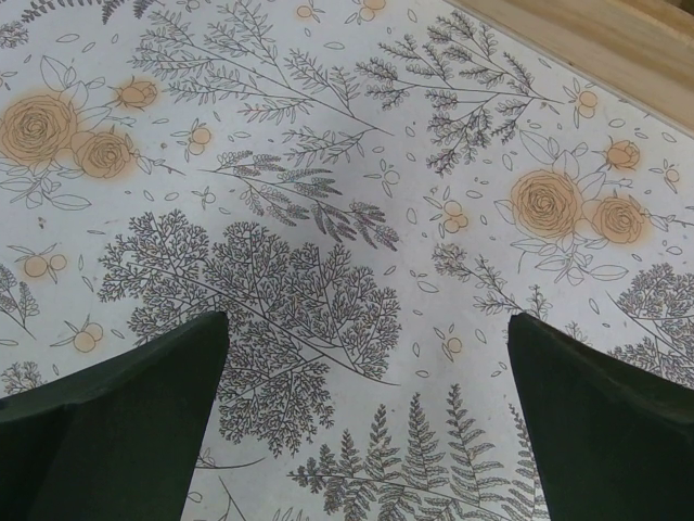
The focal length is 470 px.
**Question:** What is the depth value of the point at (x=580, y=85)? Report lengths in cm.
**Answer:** Around 26 cm.

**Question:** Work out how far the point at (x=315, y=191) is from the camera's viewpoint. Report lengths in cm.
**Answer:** The depth is 25 cm.

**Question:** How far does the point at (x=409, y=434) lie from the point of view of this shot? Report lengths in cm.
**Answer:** The camera is 22 cm from the point at (x=409, y=434).

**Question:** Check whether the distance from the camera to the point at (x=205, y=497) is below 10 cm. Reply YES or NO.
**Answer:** NO.

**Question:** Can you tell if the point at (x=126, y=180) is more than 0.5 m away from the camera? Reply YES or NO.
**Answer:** NO.

